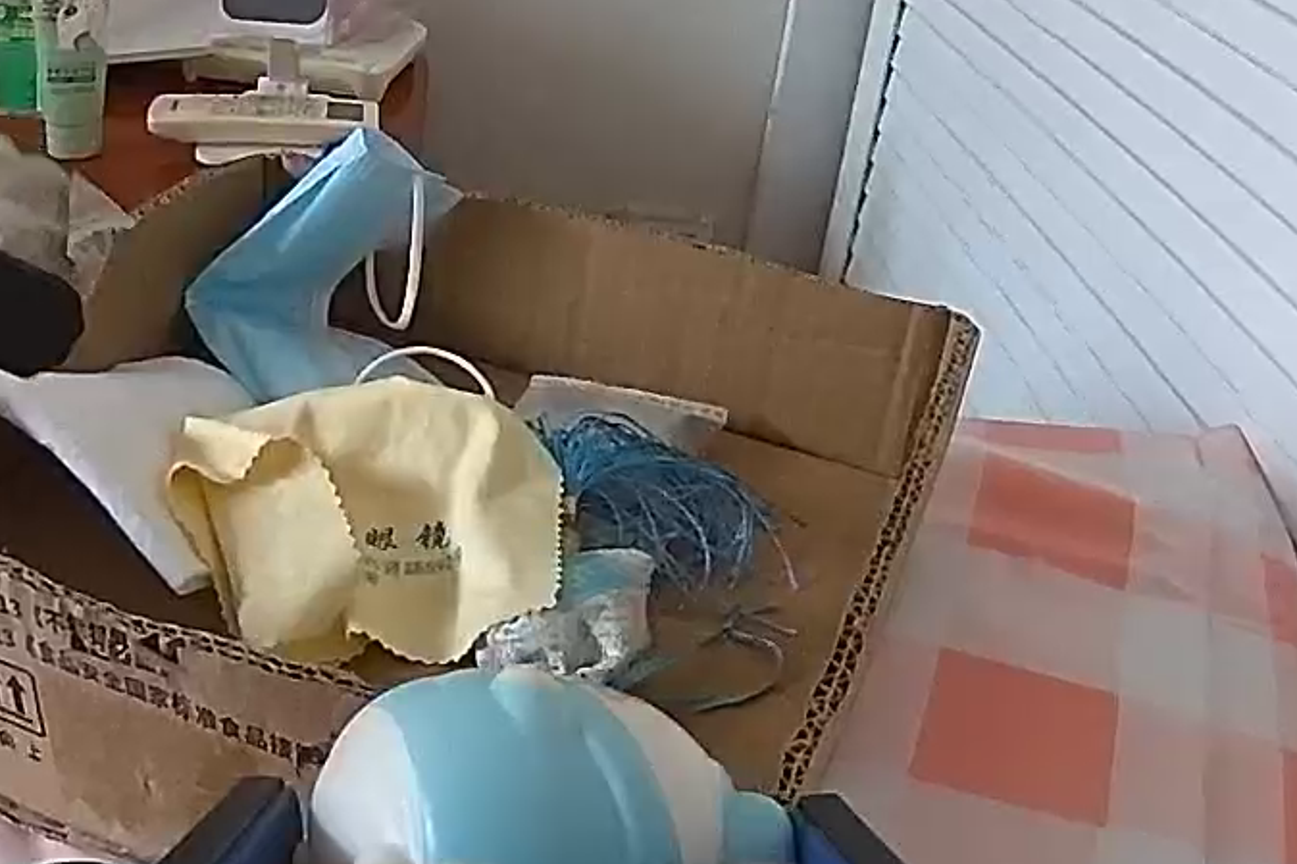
Input: Find a yellow cloth and give the pixel.
Output: (383, 532)
Input: Can the camera see the box right now? Write 1 for yes and 0 for no.
Output: 1
